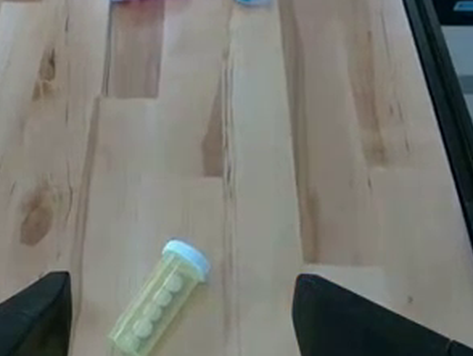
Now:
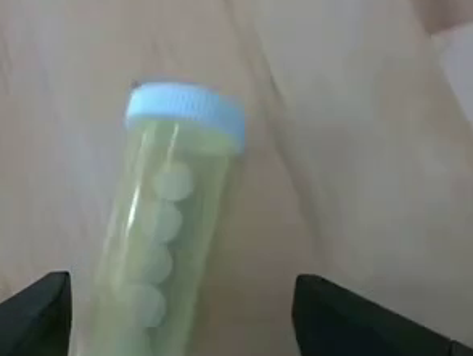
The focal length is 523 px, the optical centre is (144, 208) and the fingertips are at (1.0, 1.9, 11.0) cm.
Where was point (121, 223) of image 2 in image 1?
[143, 292]
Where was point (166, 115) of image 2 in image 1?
[178, 254]
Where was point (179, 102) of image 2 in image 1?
[185, 251]
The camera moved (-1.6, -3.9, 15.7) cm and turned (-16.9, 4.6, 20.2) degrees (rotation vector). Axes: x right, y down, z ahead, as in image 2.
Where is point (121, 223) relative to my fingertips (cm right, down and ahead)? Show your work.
In image 1: (143, 292)
Lens distortion: small
Corrected for the turn = (143, 292) rotated by (16.9, -4.6, -20.2) degrees = (104, 142)
Disparity in y = 142 - 223 = -81 px
Pixels from centre = 142 - 208 = -66 px
Depth = (focal length · move down - pixels from centre · move ahead) / disparity = (523 · (-3.9) - (-66) · 15.7) / (-81) = (-2039.7 - (-1036.2)) / (-81) = -1003.5 / (-81) = 12.4 cm
Right of the camera = (x - centre x) · depth / focal length = (121 - 144) · 12.4 / 523 = -0.5 cm
Down from the camera = (y - centre y) · depth / focal length = (223 - 208) · 12.4 / 523 = 0.4 cm
Offset = (right, down, depth) - fingertips = (-0.5, 0.4, 12.4) - (1.0, 1.9, 11.0) = (-1.5, -1.5, 1.4) cm
Would closing now pinch that exact spot? no
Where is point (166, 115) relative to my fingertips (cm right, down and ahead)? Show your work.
In image 1: (178, 254)
Lens distortion: small
Corrected for the turn = (178, 254) rotated by (16.9, -4.6, -20.2) degrees = (123, 94)
Disparity in x = 123 - 166 = -43 px
Pixels from centre = 123 - 144 = -21 px
Depth = (focal length · move right - pixels from centre · move ahead) / disparity = (523 · (-1.6) - (-21) · 15.7) / (-43) = (-836.8 - (-329.7)) / (-43) = -507.1 / (-43) = 11.8 cm
Right of the camera = (x - centre x) · depth / focal length = (166 - 144) · 11.8 / 523 = 0.5 cm
Down from the camera = (y - centre y) · depth / focal length = (115 - 208) · 11.8 / 523 = -2.1 cm
Offset = (right, down, depth) - fingertips = (0.5, -2.1, 11.8) - (1.0, 1.9, 11.0) = (-0.5, -4.0, 0.8) cm
Would closing now pinch that exact spot? no
